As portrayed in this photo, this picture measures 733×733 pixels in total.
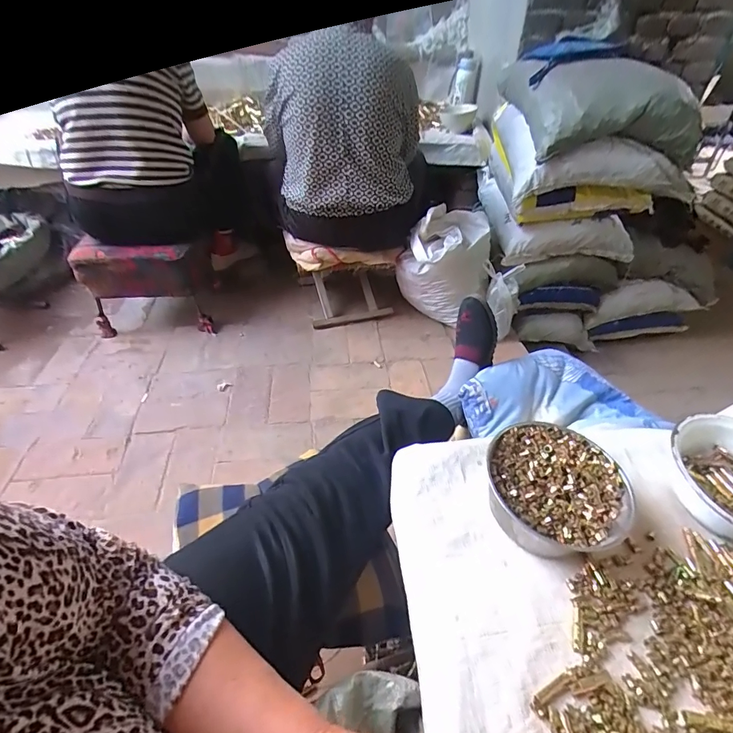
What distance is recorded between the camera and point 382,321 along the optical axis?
4.870ft

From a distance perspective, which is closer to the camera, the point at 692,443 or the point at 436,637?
the point at 436,637

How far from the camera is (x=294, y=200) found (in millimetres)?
1204

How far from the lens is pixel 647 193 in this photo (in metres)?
1.324

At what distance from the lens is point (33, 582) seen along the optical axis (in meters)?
0.250

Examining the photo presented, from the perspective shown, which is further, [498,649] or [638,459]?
[638,459]

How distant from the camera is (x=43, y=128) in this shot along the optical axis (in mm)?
1187

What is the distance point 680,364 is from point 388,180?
1443 millimetres

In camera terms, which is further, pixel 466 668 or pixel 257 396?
pixel 257 396

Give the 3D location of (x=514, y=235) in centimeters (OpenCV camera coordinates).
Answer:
(50.9, -45.2, 145.1)

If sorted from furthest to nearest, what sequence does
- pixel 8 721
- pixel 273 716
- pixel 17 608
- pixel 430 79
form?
pixel 430 79, pixel 273 716, pixel 17 608, pixel 8 721

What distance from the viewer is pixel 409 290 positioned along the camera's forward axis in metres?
1.440

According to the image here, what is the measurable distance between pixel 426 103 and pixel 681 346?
1726 mm

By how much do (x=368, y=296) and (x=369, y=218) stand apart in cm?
39.4

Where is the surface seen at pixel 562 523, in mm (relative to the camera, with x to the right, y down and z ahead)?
(215, 172, 462)

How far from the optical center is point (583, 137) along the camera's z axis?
119.2cm

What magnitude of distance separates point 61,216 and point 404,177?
124.1 centimetres

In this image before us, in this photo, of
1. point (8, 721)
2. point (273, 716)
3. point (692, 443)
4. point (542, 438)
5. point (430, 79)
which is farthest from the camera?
point (430, 79)

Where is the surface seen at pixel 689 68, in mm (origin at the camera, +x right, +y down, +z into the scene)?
(1256, -1158, 1632)

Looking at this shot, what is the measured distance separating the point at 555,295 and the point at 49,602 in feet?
5.316

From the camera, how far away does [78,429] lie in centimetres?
107.6

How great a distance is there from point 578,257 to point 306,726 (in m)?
1.532

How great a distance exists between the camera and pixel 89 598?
294mm
